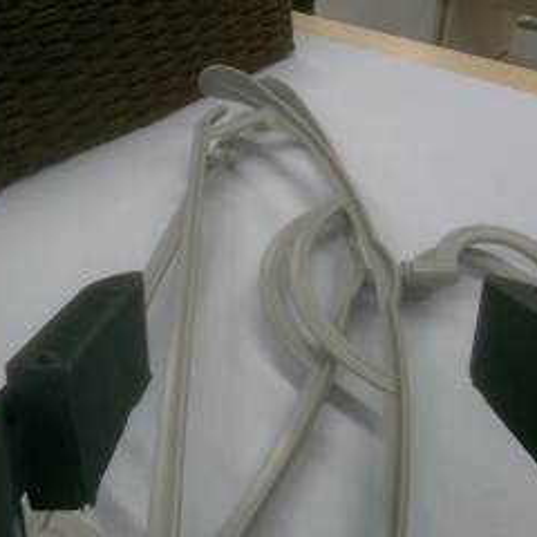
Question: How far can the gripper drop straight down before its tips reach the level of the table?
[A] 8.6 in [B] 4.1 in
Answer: B

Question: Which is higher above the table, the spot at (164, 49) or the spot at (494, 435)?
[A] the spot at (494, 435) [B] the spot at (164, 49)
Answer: B

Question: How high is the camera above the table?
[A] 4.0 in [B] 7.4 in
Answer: B

